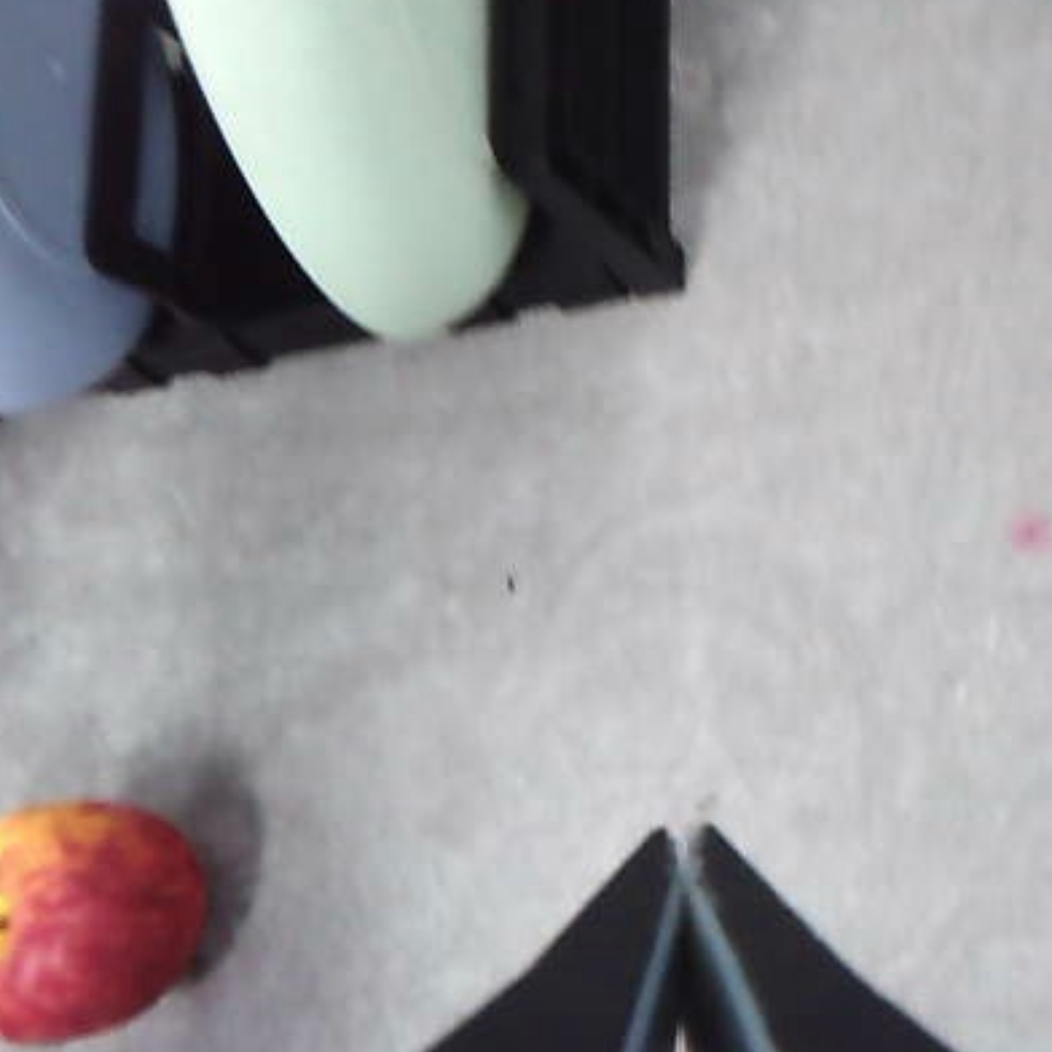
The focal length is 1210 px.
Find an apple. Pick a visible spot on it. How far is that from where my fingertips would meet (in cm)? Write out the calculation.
Where the fingertips would meet: pixel (688, 858), depth ~ 13.4 cm
Apple: pixel (71, 919), depth ~ 36.4 cm
Forward = object depth - fingertip depth = 36.4 - 13.4 = 23.0 cm
Right of the fingertips ~ -18.5 cm
Down from the fingertips ~ 6.2 cm
Total distance = sqrt(forward**2 + right**2 + down**2) = sqrt(23.0**2 + (-18.5)**2 + 6.2**2) = 30.2 cm
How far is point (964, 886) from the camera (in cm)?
30.7
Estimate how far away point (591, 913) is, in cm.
10.6
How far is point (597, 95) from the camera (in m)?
0.33
